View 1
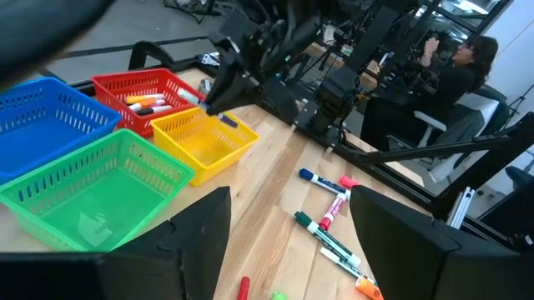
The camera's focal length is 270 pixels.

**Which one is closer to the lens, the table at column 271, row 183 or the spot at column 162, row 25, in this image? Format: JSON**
{"result": "table at column 271, row 183"}

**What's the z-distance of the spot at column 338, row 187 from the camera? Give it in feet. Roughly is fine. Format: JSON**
{"result_ft": 2}

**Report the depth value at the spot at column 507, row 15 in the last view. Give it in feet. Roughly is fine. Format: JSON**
{"result_ft": 11}

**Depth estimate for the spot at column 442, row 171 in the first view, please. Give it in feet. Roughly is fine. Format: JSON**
{"result_ft": 7}

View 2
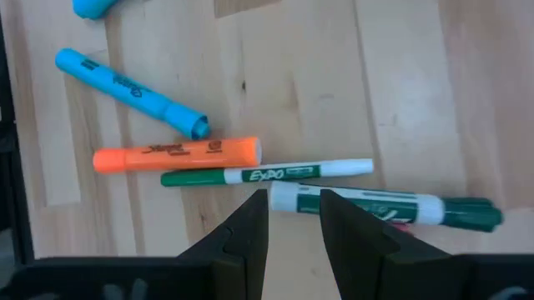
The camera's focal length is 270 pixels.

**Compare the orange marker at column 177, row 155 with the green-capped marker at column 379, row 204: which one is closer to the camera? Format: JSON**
{"result": "green-capped marker"}

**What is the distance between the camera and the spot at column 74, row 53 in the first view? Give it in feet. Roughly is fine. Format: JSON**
{"result_ft": 7}

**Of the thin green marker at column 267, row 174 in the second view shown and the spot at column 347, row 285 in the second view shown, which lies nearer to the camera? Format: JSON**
{"result": "spot at column 347, row 285 in the second view shown"}

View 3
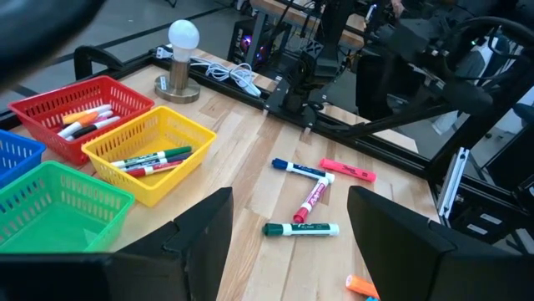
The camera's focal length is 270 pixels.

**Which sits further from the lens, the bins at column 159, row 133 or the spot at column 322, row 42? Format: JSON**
{"result": "spot at column 322, row 42"}

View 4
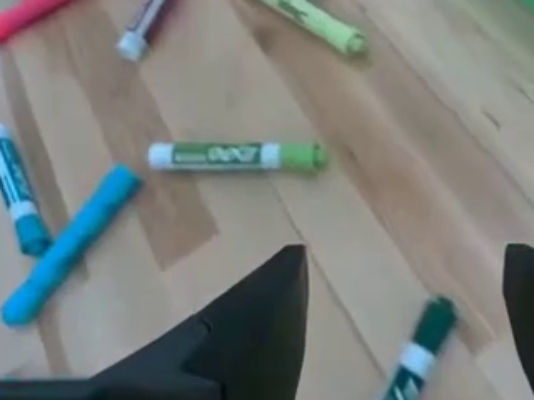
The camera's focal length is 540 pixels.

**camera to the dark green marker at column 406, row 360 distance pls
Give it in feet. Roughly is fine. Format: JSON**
{"result_ft": 1}

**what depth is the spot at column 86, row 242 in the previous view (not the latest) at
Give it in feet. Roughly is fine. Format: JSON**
{"result_ft": 1}

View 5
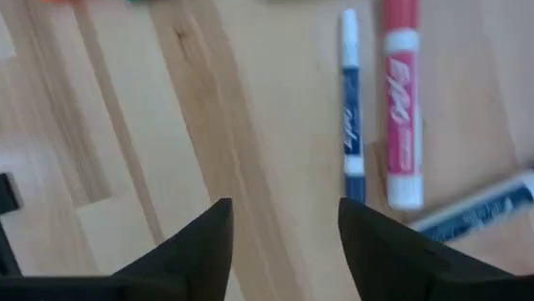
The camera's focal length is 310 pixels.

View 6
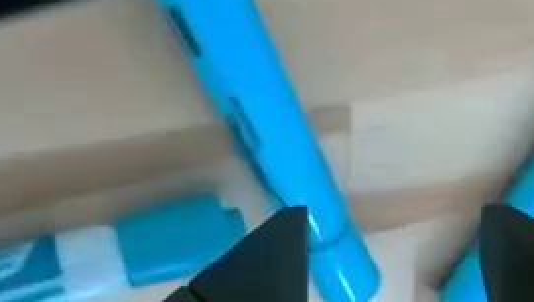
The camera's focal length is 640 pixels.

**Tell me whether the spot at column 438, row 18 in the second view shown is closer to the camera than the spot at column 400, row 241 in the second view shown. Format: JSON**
{"result": false}

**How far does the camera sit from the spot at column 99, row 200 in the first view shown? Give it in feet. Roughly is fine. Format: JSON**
{"result_ft": 1}

